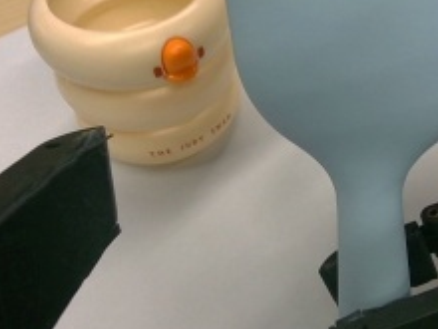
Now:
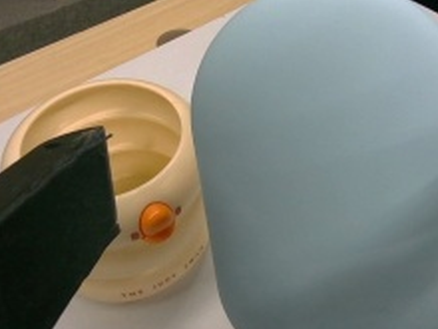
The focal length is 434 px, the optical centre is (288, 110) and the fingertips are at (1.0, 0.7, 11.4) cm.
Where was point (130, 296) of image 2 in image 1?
[158, 155]
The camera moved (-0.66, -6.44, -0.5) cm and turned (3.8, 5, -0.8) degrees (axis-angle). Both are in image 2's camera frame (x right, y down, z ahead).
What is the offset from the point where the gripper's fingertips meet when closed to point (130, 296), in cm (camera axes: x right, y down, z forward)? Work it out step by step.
Match in image 1: (158, 155)
Lens distortion: small
With the camera's turn undone = (158, 155) rotated by (-3.8, -5, 0.8) degrees = (113, 184)
Disparity in y = 184 − 296 = -112 px
Pixels from centre = 184 − 110 = 74 px
Depth = (focal length × move down − pixels from centre × move ahead) ÷ disparity = (434 × (-6.44) − 74 × (-0.5)) ÷ (-112) = (-2794.96 − (-37)) ÷ (-112) = -2757.96 ÷ (-112) = 24.6 cm
Right of the camera ≈ -9.1 cm
Down from the camera ≈ 10.6 cm
Offset = (right, down, depth) − fingertips = (-9.1, 10.6, 24.6) − (1.0, 0.7, 11.4) = (-10.1, 9.9, 13.2) cm
Is that point where the fingertips would close? no
